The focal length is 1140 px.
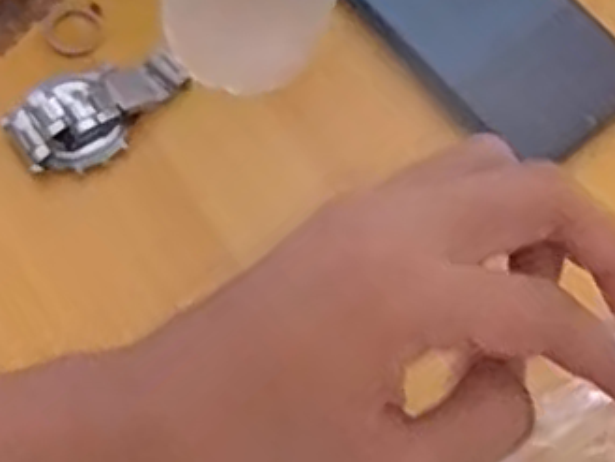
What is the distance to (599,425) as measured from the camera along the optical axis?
351 millimetres

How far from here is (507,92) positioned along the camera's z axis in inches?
17.50

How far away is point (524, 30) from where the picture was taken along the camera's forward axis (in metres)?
0.457

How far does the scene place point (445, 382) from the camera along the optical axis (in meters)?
0.296

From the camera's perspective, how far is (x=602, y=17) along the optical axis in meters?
0.474

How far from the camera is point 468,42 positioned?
44.9 centimetres

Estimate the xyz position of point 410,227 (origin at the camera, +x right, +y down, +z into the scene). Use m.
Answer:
(0.024, -0.001, 0.272)

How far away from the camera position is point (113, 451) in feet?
0.901

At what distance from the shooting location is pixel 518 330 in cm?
27.3

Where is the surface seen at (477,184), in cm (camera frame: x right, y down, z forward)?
(4.2, -1.2, 28.6)

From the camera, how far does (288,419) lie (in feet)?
0.853

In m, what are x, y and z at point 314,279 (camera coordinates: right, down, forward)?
(0.002, 0.011, 0.268)
